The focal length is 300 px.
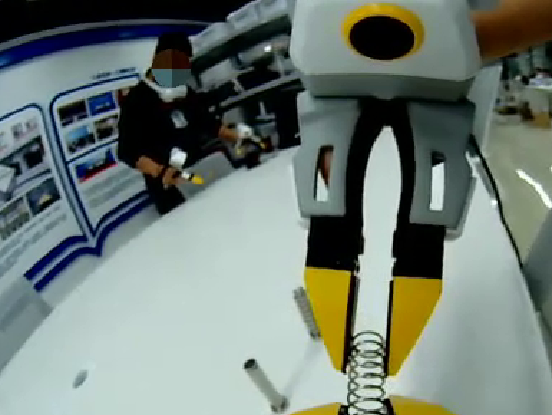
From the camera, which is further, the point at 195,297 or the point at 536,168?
the point at 536,168

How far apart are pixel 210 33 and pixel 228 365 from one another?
2.786 m

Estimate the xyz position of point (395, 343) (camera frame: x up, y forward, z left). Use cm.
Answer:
(-5.6, 10.8, -4.7)

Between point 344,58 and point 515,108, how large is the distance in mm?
5476

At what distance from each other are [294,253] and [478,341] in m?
0.316

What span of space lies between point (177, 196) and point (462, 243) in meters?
1.360

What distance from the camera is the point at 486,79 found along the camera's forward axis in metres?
0.816

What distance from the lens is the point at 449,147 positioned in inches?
4.53

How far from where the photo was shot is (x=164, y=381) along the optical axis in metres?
0.302

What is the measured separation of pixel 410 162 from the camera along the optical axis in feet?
0.406

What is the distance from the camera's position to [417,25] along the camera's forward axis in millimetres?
80

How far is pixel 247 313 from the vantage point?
36.9 centimetres

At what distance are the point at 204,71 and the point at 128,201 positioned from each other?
1621 mm

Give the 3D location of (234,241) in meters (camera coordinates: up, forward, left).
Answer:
(-0.069, 0.630, 0.088)

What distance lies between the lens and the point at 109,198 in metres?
2.178

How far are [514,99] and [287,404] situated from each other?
5610 mm

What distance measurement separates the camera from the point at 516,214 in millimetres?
1554

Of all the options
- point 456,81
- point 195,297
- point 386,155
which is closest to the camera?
point 456,81

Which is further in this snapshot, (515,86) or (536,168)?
(515,86)

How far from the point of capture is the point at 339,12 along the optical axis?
8.6 cm

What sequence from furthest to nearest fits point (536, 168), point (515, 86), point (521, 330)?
point (515, 86) > point (536, 168) > point (521, 330)

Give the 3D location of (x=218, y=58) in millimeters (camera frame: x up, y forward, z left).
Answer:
(1499, 2786, 653)

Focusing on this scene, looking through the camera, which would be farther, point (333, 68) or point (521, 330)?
point (521, 330)
